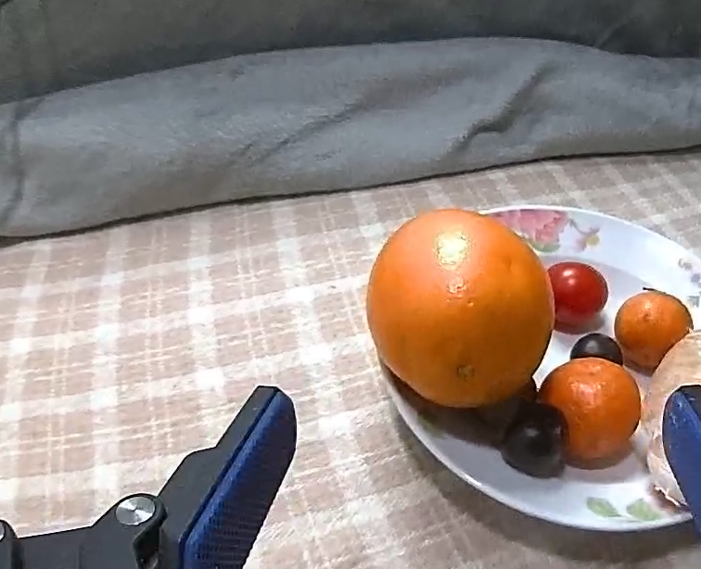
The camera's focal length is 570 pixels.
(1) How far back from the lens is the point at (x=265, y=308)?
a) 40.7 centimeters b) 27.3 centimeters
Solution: b)
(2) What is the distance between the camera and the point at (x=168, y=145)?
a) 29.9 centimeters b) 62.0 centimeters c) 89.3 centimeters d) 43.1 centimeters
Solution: a)
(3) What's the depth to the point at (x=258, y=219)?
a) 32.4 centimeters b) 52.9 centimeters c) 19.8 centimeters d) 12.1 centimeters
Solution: a)
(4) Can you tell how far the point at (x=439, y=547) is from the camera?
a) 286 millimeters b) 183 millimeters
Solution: b)
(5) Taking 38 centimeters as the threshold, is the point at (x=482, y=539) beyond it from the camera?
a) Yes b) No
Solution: b)
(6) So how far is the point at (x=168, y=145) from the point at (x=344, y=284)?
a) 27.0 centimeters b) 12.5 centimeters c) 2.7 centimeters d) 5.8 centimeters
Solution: b)
